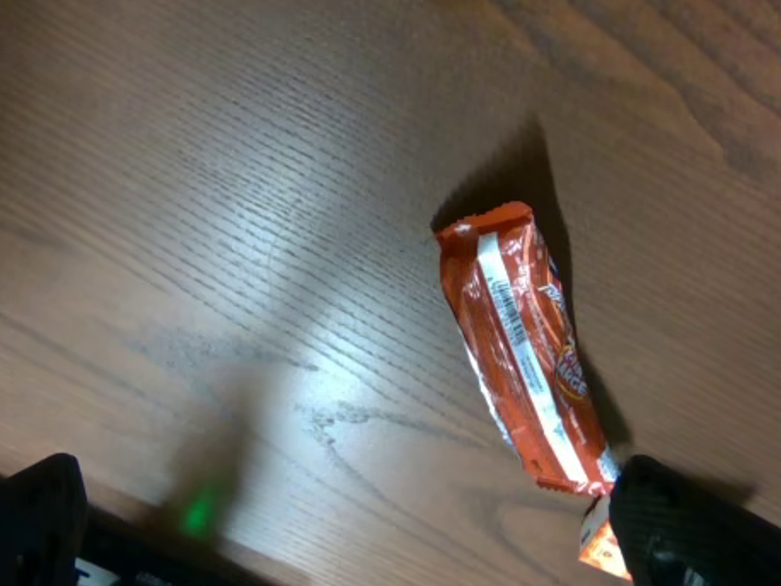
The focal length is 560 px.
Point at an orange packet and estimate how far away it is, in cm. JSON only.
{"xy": [498, 273], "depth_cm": 23.4}
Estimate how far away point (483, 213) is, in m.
0.234
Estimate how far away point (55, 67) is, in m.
0.246
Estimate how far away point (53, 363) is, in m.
0.329
